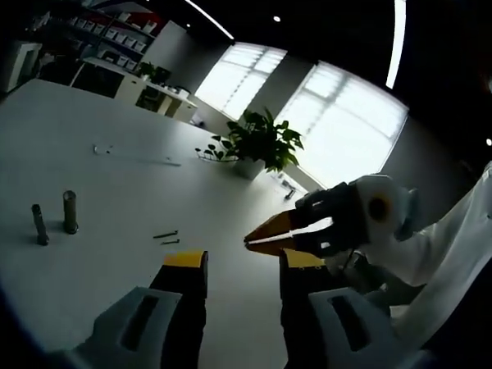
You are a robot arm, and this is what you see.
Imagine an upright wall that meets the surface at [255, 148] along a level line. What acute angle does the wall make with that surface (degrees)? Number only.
29
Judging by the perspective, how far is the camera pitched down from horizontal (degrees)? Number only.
17
